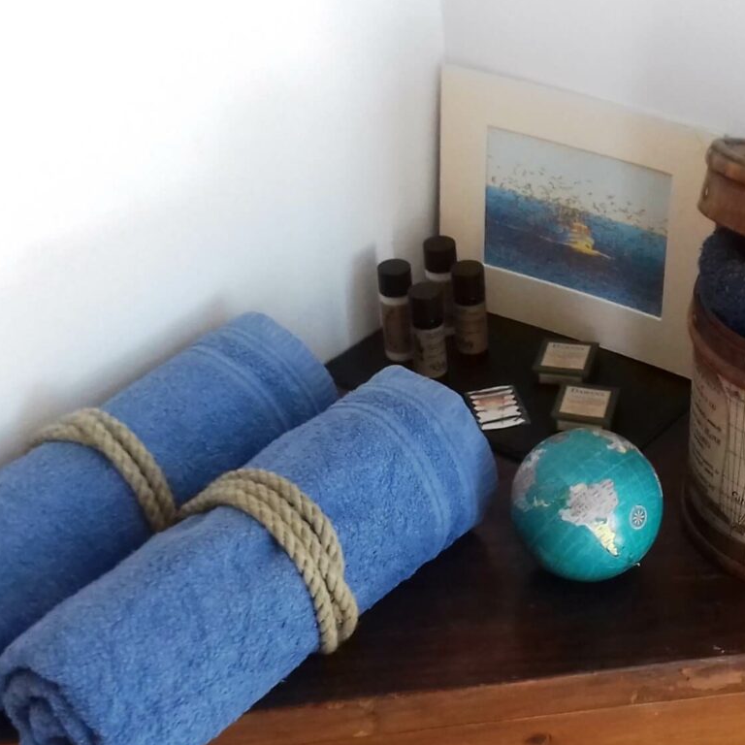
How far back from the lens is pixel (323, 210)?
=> Approx. 1.36 metres
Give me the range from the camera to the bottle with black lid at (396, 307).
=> Approx. 1.38 metres
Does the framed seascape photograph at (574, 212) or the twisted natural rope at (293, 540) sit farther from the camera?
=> The framed seascape photograph
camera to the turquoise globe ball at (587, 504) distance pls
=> Approx. 1.14 metres
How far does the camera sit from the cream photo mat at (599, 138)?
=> Approx. 1.33 metres
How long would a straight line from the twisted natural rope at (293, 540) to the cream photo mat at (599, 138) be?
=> Approx. 0.43 metres
